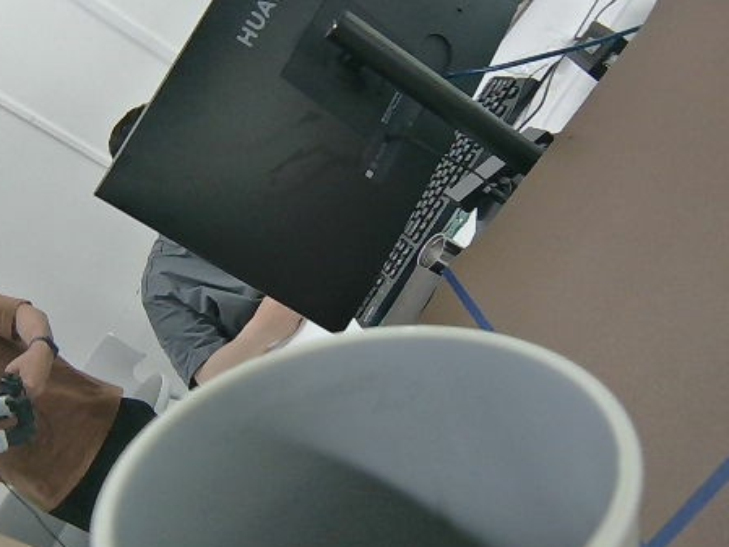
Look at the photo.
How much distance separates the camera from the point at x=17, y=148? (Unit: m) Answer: ~2.491 m
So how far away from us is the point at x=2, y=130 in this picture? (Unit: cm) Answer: ~245.9 cm
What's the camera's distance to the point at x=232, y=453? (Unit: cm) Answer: ~15.1 cm
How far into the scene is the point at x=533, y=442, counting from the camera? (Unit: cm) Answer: ~15.1 cm
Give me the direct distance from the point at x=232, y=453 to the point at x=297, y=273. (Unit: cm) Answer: ~68.6 cm
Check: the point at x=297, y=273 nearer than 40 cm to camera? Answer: no
